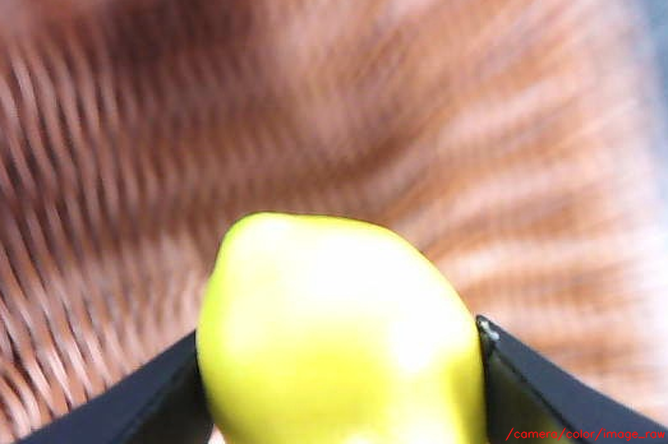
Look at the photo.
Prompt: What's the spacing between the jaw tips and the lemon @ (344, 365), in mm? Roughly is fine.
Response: 37 millimetres

